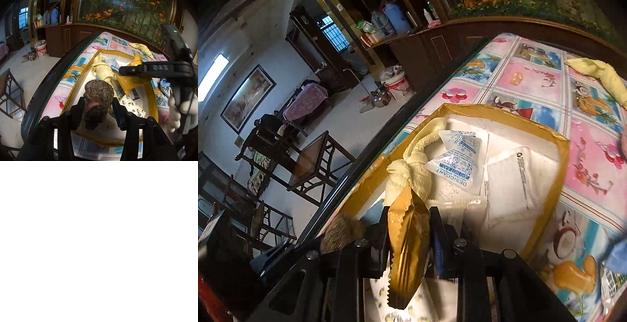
Q: I want to know how far the knotted yellow towel at column 102, row 69 is from the camera.
A: 187 millimeters.
Q: Find the distance between point column 143, row 39 and the camera.
A: 1067 millimeters.
Q: Who's farther from the camera here, point column 126, row 25 or point column 125, row 80?
A: Point column 126, row 25.
Q: Depth comparison between point column 110, row 72 and point column 45, row 54: which is farther?
A: Point column 45, row 54.
Q: point column 100, row 120 further from lens than point column 42, row 90
A: No.
